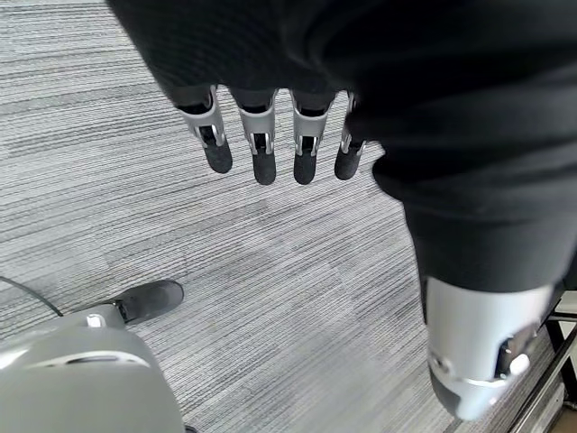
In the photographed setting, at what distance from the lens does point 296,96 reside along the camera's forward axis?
0.131 metres

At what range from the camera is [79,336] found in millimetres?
249

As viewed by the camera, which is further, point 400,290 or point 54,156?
point 400,290

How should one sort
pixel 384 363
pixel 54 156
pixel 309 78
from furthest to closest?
1. pixel 384 363
2. pixel 54 156
3. pixel 309 78

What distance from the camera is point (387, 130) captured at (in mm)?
60

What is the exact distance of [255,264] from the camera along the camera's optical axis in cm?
60.8

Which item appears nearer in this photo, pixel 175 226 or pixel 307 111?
pixel 307 111

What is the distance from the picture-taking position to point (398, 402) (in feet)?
2.309

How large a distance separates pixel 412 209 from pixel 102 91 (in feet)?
2.066

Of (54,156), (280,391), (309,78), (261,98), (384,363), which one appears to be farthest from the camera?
(384,363)

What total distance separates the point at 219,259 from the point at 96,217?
22.4 cm

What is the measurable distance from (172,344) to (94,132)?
0.405m

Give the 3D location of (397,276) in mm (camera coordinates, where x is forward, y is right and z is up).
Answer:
(771, 278, -119)

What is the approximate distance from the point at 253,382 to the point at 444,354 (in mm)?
552

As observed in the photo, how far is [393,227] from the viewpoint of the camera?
78.9 cm

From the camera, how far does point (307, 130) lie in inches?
6.11

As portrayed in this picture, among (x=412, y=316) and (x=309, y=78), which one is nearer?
(x=309, y=78)

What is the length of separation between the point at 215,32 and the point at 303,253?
60.4 centimetres

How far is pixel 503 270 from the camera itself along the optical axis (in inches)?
2.79

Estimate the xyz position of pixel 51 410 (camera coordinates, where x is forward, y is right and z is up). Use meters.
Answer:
(0.178, -0.155, -0.114)

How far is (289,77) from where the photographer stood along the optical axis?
75 millimetres

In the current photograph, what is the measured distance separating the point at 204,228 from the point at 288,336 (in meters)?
0.291

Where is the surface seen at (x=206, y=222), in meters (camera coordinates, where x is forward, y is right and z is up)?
(0.571, -0.178, 0.021)
